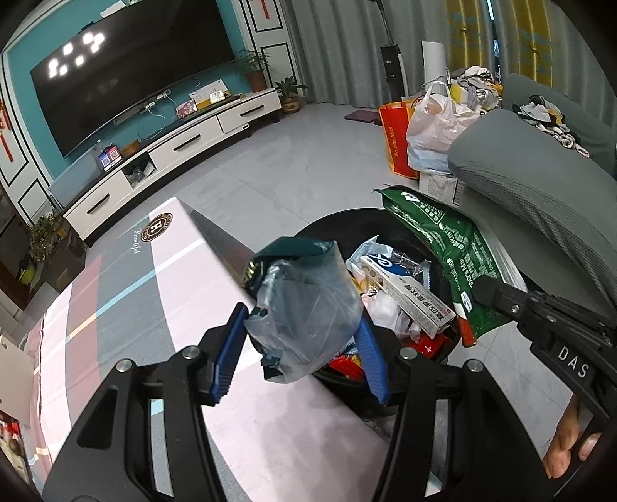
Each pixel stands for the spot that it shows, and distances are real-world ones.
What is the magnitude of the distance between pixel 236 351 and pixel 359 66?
229.4 cm

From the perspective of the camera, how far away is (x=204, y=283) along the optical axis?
0.290 meters

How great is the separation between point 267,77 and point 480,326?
248.3 cm

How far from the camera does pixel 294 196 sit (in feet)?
3.670

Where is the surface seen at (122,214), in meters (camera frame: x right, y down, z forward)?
(-1.383, -0.258, 1.466)

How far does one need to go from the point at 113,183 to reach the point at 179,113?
2.646 feet

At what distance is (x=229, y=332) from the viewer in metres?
0.088

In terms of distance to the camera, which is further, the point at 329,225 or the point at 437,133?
the point at 437,133

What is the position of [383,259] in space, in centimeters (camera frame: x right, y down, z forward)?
(10.9, 1.6, 29.2)

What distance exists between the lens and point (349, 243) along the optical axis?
335mm

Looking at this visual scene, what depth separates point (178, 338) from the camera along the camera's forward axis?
0.240 meters

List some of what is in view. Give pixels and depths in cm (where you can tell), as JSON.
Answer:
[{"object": "black round trash bin", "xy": [339, 220], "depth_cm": 31.4}, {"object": "TV cabinet", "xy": [174, 151], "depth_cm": 151.6}, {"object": "white tube box", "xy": [404, 293], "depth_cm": 23.3}, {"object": "grey sofa", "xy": [540, 193]}]

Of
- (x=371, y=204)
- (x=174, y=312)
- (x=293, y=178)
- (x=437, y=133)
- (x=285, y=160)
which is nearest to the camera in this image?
(x=174, y=312)

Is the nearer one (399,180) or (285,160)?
(399,180)

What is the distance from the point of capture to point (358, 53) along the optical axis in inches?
58.44

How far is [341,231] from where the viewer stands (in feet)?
1.064

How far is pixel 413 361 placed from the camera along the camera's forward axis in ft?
0.225

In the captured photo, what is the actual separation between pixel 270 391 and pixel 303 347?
143 mm
